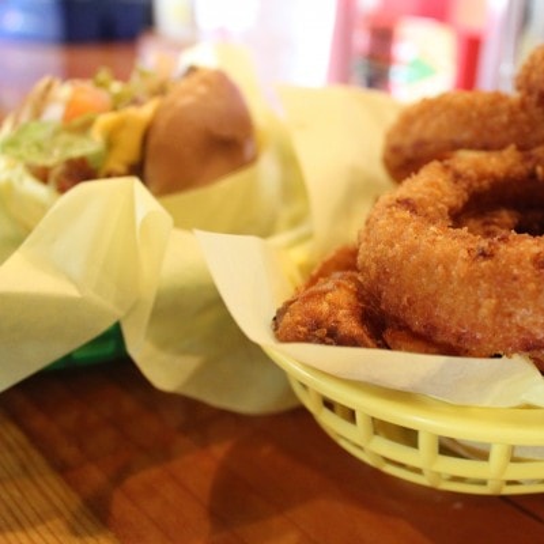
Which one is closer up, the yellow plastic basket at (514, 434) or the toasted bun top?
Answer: the yellow plastic basket
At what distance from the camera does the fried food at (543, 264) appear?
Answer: approx. 29.4 centimeters
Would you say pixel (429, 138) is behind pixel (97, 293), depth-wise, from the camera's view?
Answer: yep
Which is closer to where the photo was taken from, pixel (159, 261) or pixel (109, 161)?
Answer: pixel (159, 261)
